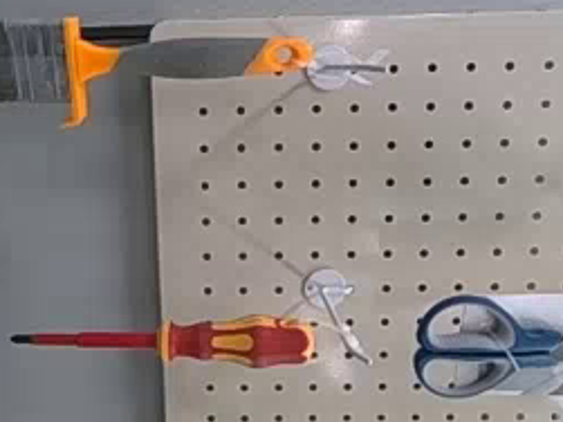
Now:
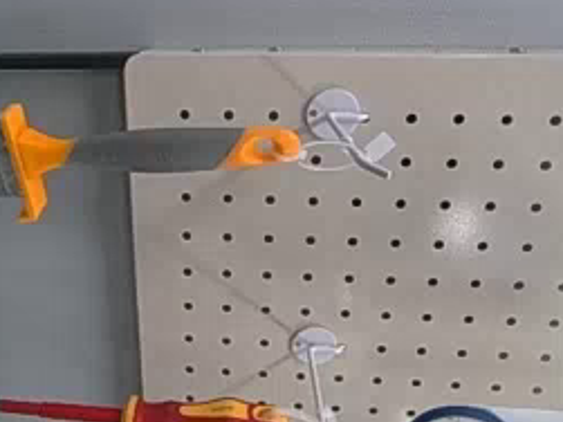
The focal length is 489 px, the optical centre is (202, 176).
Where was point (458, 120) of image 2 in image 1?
[432, 68]
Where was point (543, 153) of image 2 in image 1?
[504, 94]
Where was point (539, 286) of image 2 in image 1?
[516, 216]
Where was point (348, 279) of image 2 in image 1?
[351, 219]
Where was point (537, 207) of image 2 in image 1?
[505, 142]
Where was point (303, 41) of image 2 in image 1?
[299, 14]
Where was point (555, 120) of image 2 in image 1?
[509, 65]
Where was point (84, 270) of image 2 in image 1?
[104, 236]
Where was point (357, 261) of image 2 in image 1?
[358, 201]
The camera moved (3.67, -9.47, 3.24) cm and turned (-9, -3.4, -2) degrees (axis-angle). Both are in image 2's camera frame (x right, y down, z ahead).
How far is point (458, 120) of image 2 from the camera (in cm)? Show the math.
Same point in image 1: (432, 68)
Lens distortion: small
With the camera's turn undone = (432, 68) rotated by (9, 3.4, 2) degrees = (486, -12)
Disparity in y = -12 - 120 = -132 px
Pixels from centre = -12 - 176 = -188 px
Depth = (focal length * move down - pixels from centre * move ahead) / disparity = (489 * (-9.47) - (-188) * 3.24) / (-132) = (-4630.83 - (-609.12)) / (-132) = -4021.71 / (-132) = 30.5 cm
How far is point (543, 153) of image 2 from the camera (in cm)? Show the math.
Same point in image 1: (504, 94)
Lens distortion: small
With the camera's turn undone = (504, 94) rotated by (9, 3.4, 2) degrees = (563, 19)
Disparity in y = 19 - 153 = -134 px
Pixels from centre = 19 - 176 = -157 px
Depth = (focal length * move down - pixels from centre * move ahead) / disparity = (489 * (-9.47) - (-157) * 3.24) / (-134) = (-4630.83 - (-508.68)) / (-134) = -4122.15 / (-134) = 30.8 cm
